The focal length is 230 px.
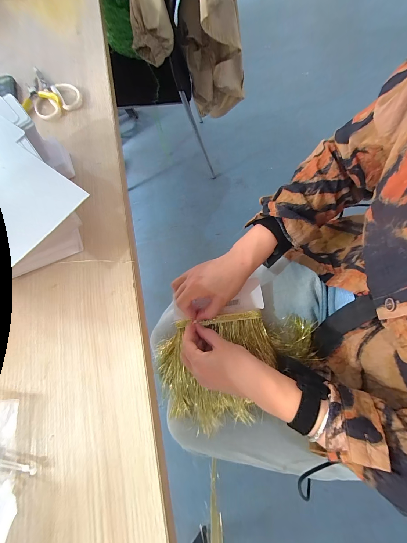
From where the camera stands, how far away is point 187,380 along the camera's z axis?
14.87 inches

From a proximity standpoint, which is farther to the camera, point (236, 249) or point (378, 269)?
point (236, 249)

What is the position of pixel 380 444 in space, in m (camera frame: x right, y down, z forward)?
(0.176, 0.173, 0.228)

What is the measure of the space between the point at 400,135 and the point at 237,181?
3.537 ft

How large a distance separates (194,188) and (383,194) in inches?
43.11

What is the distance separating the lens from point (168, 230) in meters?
1.154

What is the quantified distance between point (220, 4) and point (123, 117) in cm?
100.2

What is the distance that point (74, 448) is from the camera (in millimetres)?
226

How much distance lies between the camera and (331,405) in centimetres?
26.3

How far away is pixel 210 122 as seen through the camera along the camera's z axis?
1.343 metres

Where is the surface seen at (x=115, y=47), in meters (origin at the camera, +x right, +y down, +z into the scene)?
(-0.336, -0.854, 0.874)

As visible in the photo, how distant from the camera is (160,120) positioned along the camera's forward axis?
4.109 ft

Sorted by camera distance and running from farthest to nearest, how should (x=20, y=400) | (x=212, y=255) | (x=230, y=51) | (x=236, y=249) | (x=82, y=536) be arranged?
(x=212, y=255) > (x=230, y=51) > (x=236, y=249) > (x=20, y=400) > (x=82, y=536)

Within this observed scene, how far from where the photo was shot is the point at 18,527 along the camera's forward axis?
0.209m

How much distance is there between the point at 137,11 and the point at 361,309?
93.7 centimetres

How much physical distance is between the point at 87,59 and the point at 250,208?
2.895ft

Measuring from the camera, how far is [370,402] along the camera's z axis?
26.7 cm

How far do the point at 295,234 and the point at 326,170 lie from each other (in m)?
0.100

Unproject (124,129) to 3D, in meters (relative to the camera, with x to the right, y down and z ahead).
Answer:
(-0.504, -0.904, 1.456)

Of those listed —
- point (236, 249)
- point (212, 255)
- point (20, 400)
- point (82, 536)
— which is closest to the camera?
point (82, 536)

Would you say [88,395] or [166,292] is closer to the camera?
[88,395]

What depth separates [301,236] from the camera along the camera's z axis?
0.338m

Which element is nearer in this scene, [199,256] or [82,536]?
[82,536]
